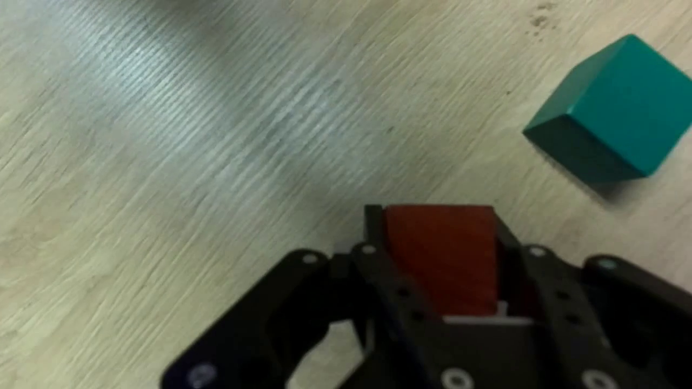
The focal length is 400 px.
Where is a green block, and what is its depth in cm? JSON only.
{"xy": [632, 114], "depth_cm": 18.7}
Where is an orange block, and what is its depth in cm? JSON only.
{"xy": [443, 259], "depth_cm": 14.1}
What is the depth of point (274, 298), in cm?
10.0
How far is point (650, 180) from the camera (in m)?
0.235
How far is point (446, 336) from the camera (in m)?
0.080
